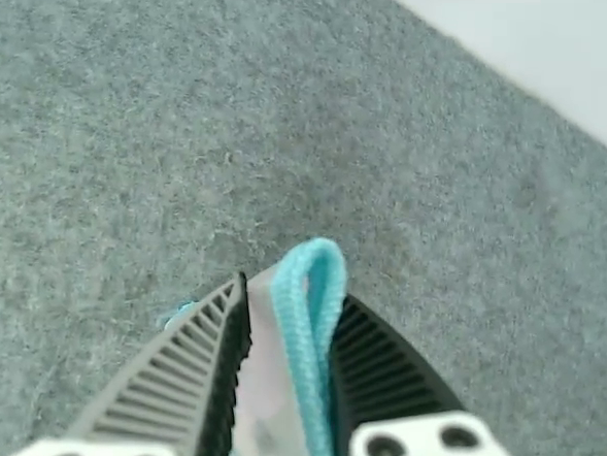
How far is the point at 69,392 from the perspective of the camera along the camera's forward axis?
0.240 metres

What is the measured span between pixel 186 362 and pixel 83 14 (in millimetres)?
225

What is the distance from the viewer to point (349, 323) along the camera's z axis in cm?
10.7

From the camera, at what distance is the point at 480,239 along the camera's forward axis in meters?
0.321

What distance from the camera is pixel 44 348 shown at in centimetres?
23.7

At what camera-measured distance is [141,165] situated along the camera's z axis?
25.4 cm

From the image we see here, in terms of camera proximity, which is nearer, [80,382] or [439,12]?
[80,382]

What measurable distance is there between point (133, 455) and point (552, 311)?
1.121ft

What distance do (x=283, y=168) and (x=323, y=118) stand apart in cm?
4.1

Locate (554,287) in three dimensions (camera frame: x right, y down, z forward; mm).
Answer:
(184, 43, 341)

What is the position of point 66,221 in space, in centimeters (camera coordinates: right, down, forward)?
(-12.2, -0.3, 24.1)

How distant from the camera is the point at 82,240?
0.244m

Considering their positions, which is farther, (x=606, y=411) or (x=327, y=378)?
(x=606, y=411)

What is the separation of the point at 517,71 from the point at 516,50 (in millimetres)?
15

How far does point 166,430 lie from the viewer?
3.14 inches

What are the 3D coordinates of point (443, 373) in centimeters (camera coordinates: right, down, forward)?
(9.4, 9.7, 31.0)

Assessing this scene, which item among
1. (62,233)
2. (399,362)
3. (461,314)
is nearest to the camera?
(399,362)

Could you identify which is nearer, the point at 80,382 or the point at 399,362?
the point at 399,362

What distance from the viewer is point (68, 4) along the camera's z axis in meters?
0.245

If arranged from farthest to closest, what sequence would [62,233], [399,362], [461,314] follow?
[461,314], [62,233], [399,362]

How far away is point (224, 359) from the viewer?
99mm

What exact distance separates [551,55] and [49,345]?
37.6 cm

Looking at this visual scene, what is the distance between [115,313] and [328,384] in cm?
18.1
